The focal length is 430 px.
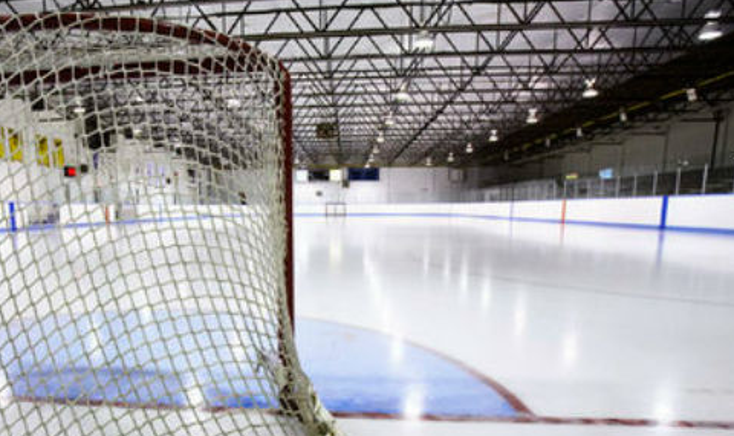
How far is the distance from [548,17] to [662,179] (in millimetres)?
7387

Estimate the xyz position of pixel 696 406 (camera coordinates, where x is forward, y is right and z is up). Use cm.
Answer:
(216, 153, -89)

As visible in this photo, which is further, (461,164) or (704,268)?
(461,164)

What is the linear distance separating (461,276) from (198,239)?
455 centimetres

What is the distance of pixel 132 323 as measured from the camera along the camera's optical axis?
10.4 feet

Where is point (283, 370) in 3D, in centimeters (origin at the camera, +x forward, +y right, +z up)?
(178, -36, -65)

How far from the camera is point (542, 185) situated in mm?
22948

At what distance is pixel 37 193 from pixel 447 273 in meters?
4.92

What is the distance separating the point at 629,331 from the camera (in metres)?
3.33

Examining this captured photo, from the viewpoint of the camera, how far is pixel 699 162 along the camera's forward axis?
815 inches

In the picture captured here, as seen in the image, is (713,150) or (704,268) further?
(713,150)

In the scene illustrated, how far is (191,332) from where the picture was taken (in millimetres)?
1275

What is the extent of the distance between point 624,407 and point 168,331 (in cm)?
278

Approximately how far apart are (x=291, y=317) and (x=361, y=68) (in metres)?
15.7

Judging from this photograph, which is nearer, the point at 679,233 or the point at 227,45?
the point at 227,45

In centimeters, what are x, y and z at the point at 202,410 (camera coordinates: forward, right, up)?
(180, -72, -84)

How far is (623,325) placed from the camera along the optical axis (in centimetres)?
349

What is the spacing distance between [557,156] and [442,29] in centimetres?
2556

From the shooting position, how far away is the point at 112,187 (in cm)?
149

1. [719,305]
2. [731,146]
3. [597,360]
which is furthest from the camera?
[731,146]

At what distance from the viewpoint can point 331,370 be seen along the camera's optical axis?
2.40 m

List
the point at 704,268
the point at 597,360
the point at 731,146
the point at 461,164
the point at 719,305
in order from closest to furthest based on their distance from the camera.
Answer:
the point at 597,360 < the point at 719,305 < the point at 704,268 < the point at 731,146 < the point at 461,164

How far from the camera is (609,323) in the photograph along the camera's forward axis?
11.6 ft
